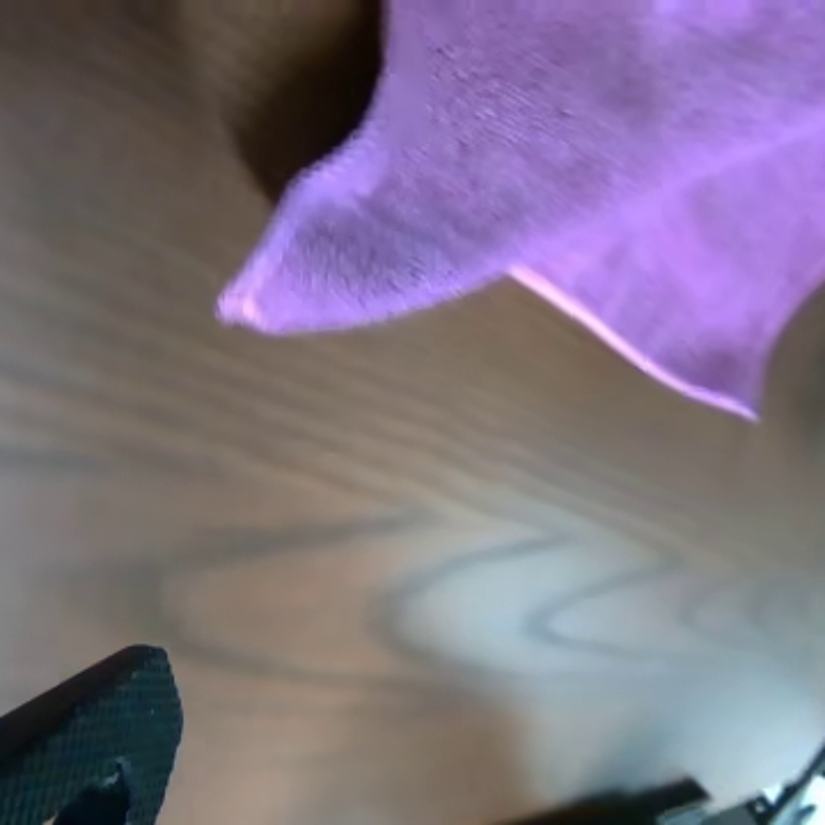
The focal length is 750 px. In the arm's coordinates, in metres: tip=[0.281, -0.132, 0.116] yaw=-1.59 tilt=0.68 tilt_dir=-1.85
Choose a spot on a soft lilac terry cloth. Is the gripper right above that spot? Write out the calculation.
Soft lilac terry cloth: at (649, 152)
Going straight down, the gripper lands at: (174, 309)
Gap right in the picture ≈ 0.131 m
Gap up in the picture ≈ 0.021 m
Picture right, in the arm's axes = (cos(yaw), sin(yaw)) = (cos(-1.59), sin(-1.59)) = (-0.019, -1.000)
Picture up, in the arm's axes = (-sin(yaw), cos(yaw)) = (1.000, -0.019)
Move = gap right · picture right + gap up · picture up = 0.131 · (-0.019, -1.000) + 0.021 · (1.000, -0.019) = (0.019, -0.131) m
Target = tip + move = (0.281, -0.132) + (0.019, -0.131) = (0.300, -0.263) m
Distance to move = √(0.019² + (-0.131)²) = 0.132 m
Lined up (within 0.02 m)? 0.132 ≥ 0.02, so no
